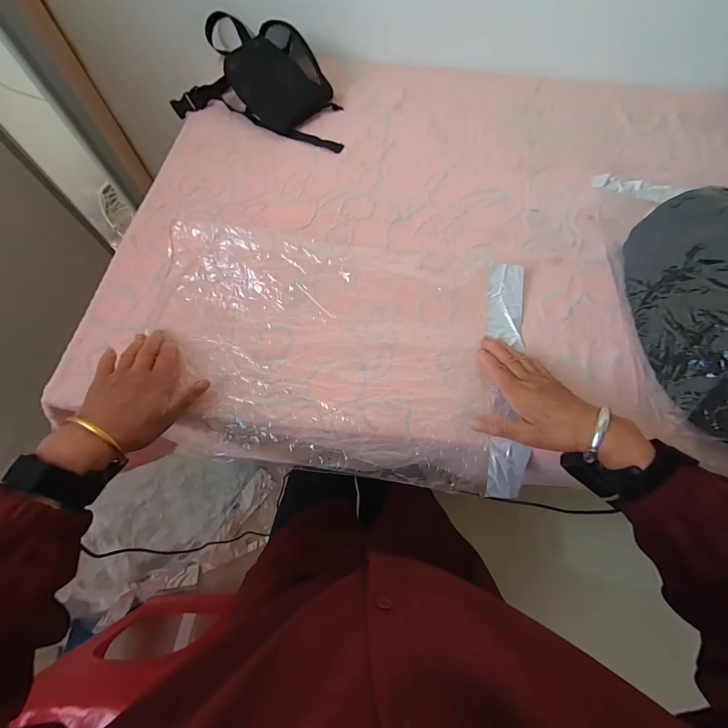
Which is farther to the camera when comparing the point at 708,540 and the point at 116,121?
the point at 116,121

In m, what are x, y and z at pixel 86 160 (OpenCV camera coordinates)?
(-0.870, -0.639, 1.010)

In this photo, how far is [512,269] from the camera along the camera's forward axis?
444 mm

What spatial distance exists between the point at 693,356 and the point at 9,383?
4.693 ft

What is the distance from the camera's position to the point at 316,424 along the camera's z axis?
1.225ft

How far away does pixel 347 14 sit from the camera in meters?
0.882

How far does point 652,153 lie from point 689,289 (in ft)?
1.372

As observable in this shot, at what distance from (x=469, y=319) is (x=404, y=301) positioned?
3.58 inches

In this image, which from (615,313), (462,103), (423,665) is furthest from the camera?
(462,103)

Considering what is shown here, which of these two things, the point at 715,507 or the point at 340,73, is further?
the point at 340,73

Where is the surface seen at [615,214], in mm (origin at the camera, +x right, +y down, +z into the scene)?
(379, -225, 485)

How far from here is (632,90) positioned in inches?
25.70

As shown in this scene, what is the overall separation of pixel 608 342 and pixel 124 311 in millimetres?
636

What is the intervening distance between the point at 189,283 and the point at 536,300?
18.74 inches

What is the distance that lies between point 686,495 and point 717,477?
0.032 m

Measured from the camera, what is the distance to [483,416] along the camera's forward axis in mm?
342

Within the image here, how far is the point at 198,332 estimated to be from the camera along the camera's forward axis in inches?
16.27

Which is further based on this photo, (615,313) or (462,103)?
(462,103)

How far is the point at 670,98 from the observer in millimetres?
636

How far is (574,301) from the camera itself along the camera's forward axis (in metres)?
0.449

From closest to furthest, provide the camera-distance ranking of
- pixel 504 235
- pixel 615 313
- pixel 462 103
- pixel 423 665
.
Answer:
pixel 423 665 < pixel 615 313 < pixel 504 235 < pixel 462 103

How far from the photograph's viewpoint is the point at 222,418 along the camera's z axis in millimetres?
370

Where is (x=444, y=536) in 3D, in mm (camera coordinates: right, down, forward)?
(129, 275, 513)
